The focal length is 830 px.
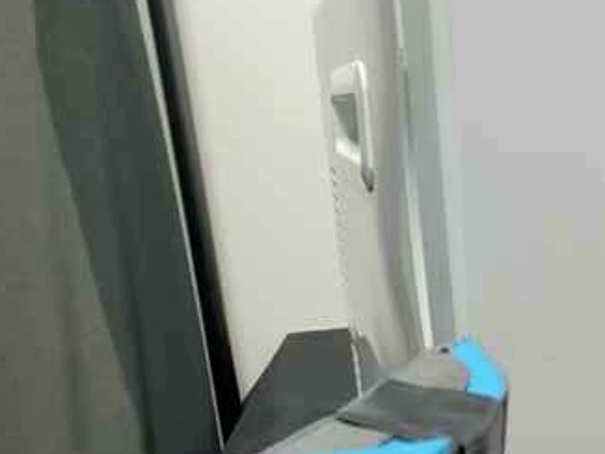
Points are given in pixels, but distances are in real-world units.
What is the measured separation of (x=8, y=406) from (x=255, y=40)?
39.3 cm

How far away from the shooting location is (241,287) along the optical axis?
0.84m

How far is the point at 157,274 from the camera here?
76.2cm

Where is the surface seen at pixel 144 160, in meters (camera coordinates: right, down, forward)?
(-0.140, -0.058, 0.758)

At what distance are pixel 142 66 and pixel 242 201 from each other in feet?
0.52

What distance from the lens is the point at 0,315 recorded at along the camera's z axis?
26.62 inches

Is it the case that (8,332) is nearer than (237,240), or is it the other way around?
(8,332)

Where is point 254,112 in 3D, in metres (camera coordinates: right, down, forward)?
(-0.046, -0.110, 0.815)

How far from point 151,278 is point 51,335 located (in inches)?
4.00

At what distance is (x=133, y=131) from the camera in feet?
2.47

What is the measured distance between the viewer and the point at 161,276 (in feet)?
2.50

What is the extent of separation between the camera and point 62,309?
70.5 centimetres

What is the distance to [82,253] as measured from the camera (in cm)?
71.7

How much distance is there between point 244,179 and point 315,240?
0.09 m

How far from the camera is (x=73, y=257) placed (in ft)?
2.33
